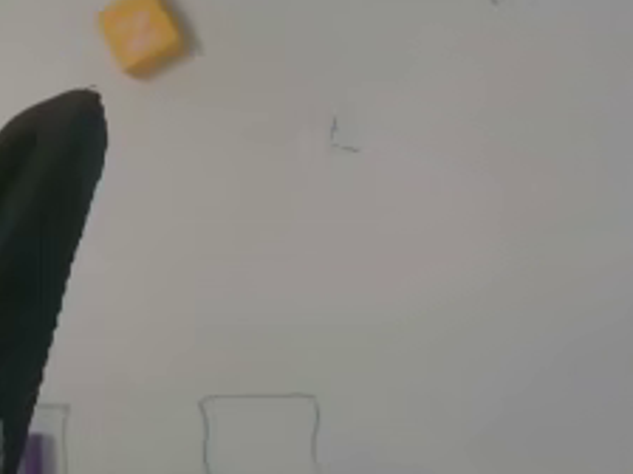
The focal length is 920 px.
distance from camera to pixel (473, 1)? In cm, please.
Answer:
39.8 cm
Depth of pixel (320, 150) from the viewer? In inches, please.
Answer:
15.9 in
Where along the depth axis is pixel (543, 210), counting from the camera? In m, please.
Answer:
0.389 m
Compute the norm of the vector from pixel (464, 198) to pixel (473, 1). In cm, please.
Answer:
8.8 cm
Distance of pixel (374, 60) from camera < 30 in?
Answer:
Yep
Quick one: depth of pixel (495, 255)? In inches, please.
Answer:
15.4 in
